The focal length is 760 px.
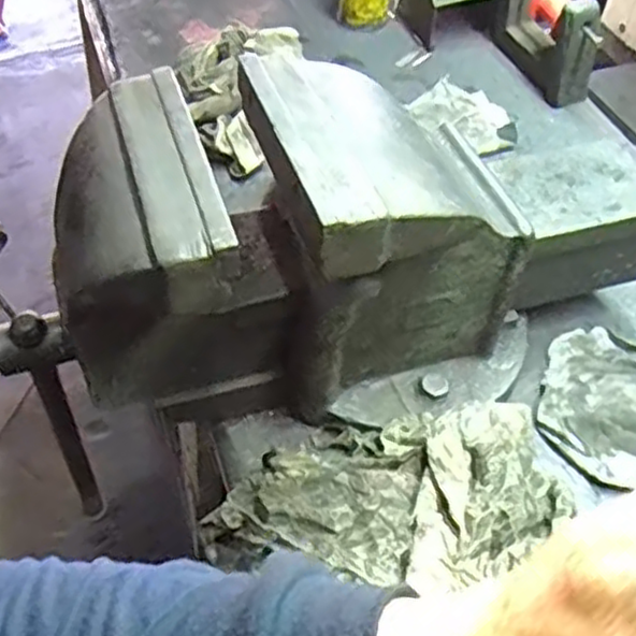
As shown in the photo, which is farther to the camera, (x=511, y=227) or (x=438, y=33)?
(x=438, y=33)

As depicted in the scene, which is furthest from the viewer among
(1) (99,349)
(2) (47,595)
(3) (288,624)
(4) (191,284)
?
(1) (99,349)

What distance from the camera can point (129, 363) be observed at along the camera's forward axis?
1.919 feet

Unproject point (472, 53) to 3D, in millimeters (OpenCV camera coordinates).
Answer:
(217, -373, 1065)

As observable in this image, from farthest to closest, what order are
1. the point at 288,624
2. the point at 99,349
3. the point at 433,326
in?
the point at 433,326, the point at 99,349, the point at 288,624

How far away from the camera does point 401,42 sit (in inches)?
42.28

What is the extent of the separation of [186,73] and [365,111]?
0.51 metres

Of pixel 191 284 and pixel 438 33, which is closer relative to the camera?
pixel 191 284

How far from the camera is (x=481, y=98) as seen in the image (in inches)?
38.89

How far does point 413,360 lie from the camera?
667 mm

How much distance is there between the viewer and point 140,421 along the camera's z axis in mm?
1598

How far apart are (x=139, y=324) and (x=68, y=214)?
0.308 feet

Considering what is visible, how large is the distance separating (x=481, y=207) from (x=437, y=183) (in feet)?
0.15

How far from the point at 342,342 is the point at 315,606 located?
37.5 cm

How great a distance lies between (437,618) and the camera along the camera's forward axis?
22.1cm

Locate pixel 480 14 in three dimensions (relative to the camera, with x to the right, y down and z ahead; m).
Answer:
(0.234, -0.437, 1.086)

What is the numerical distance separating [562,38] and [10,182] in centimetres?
152.2

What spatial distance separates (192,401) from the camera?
0.64m

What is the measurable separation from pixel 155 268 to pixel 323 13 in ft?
2.66

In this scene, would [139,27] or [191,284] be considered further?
[139,27]

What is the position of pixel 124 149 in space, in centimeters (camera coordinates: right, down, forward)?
(-13.1, -11.4, 50.0)

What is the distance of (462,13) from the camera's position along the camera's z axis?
3.570 feet

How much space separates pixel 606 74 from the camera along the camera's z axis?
4.083 ft
